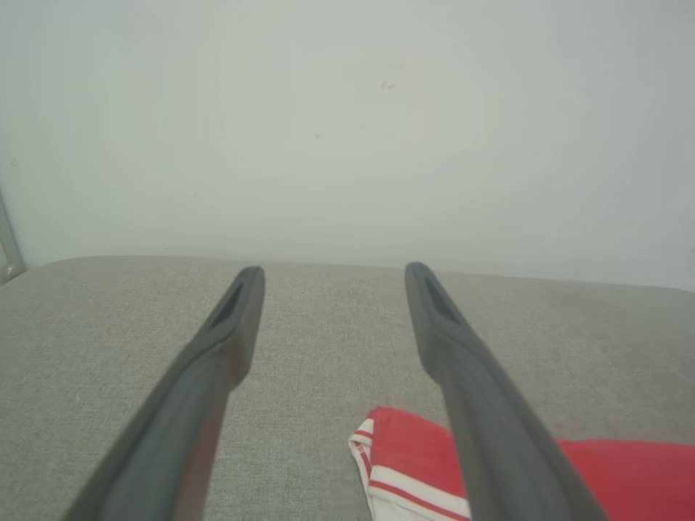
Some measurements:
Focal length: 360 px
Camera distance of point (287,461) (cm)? Approximately 24.9 cm.
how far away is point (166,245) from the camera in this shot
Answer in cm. 68.9 cm, roughly.
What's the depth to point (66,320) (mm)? 362 mm, roughly.
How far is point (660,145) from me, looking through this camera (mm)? Roughly 640 mm.
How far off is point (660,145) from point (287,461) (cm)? About 82.5 cm, straight-line.
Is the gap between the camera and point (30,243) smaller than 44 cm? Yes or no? no
